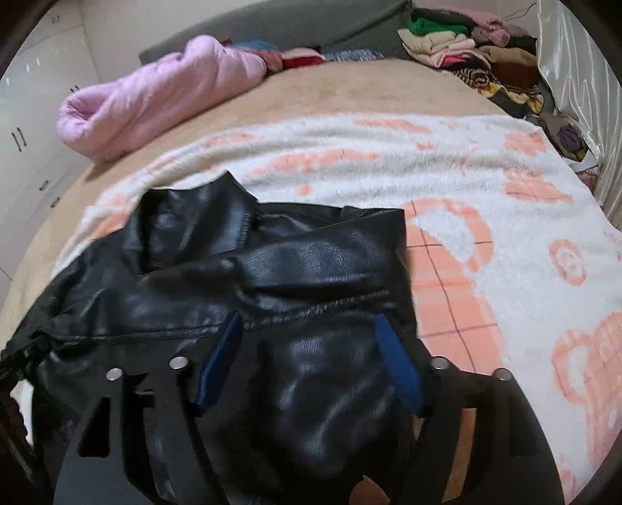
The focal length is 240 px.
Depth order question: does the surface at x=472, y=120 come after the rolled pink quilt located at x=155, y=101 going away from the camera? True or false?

false

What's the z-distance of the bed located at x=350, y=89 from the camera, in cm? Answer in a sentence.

The distance from the camera to the bed located at x=350, y=89 is 55.5 cm.

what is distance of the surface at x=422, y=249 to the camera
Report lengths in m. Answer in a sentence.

The distance between the lens and the surface at x=422, y=249 is 0.186 m.

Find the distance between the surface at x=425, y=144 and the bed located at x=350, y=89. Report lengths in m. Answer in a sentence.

The real-world distance between the surface at x=425, y=144 and the bed located at x=350, y=89 is approximately 0.420 m.

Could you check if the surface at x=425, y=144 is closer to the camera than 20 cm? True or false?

false

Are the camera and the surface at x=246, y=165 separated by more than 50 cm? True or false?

false

